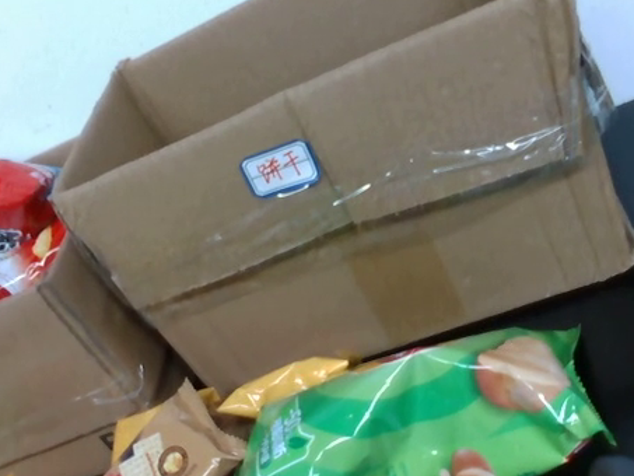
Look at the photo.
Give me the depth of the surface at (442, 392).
14.6 in
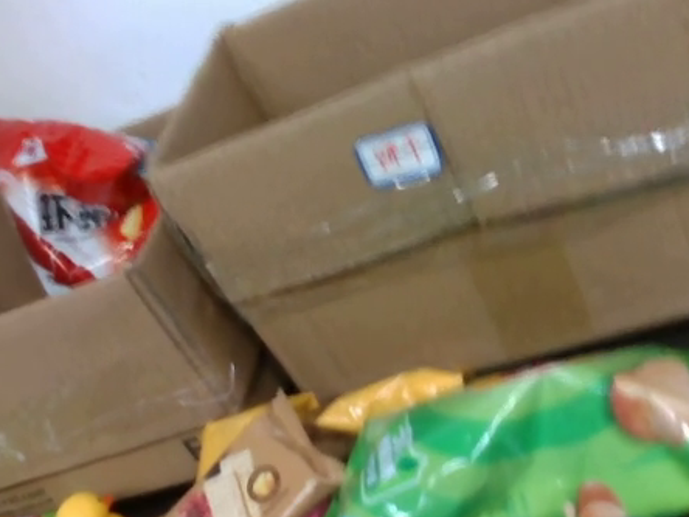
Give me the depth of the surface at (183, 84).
26.4 in
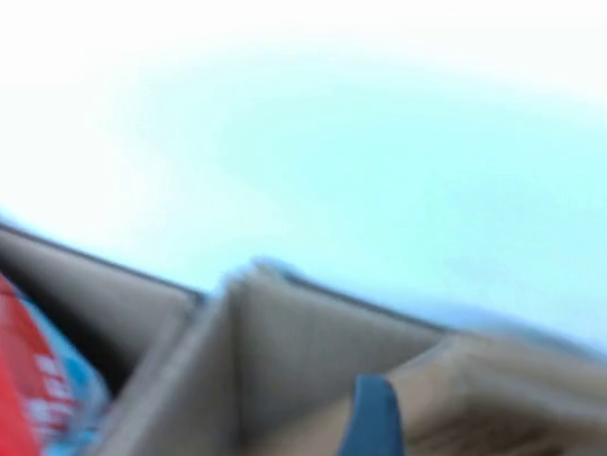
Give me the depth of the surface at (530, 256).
9.2 in
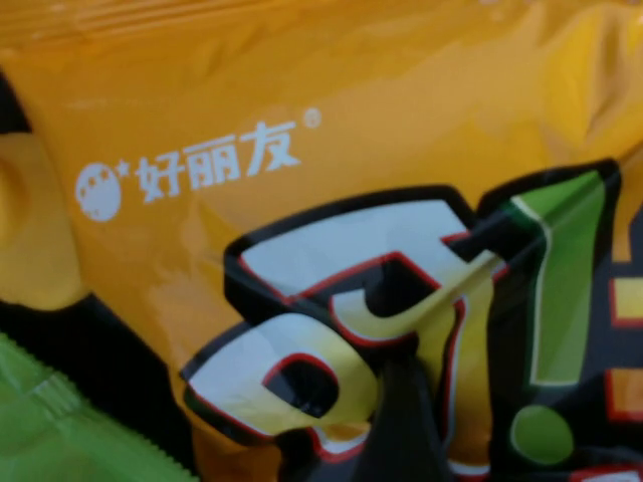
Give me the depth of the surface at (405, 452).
3.1 in
